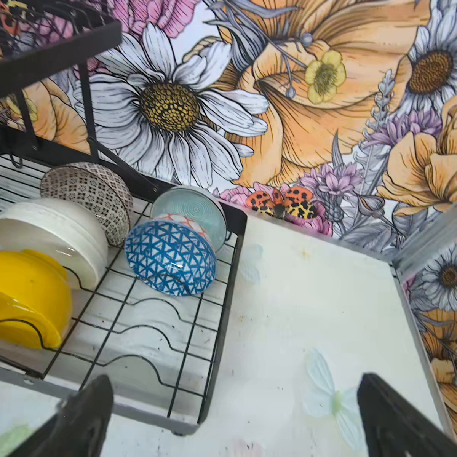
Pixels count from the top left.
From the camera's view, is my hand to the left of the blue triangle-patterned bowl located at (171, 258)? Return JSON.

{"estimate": false}

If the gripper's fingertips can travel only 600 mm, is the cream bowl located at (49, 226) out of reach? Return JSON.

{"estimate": false}

